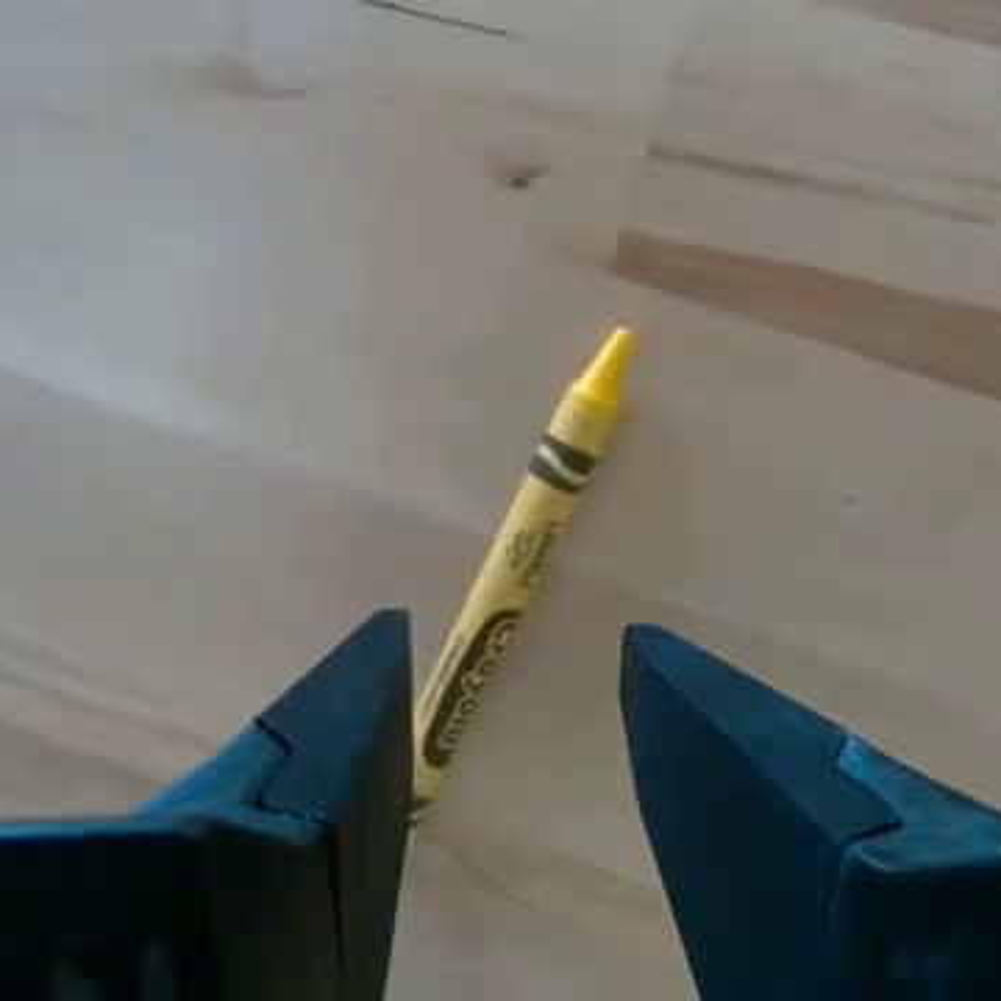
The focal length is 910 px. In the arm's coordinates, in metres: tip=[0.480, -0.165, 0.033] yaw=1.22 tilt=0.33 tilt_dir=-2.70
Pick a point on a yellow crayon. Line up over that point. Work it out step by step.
Yellow crayon: at (579, 432)
Going straight down, the gripper lands at: (573, 590)
Offset right in the image ≈ 0.001 m
Offset up in the image ≈ 0.026 m
Image right, in the arm's axes = (cos(yaw), sin(yaw)) = (cos(1.22), sin(1.22)) = (0.344, 0.939)
Image up, in the arm's axes = (-sin(yaw), cos(yaw)) = (-0.939, 0.344)
Move = offset right × image right + offset up × image up = 0.001 × (0.344, 0.939) + 0.026 × (-0.939, 0.344) = (-0.024, 0.010) m
Target = tip + move = (0.480, -0.165) + (-0.024, 0.010) = (0.456, -0.155) m
Distance to move = √((-0.024)² + 0.010²) = 0.026 m
Already lined up (within 0.02 m)? 0.026 ≥ 0.02, so no
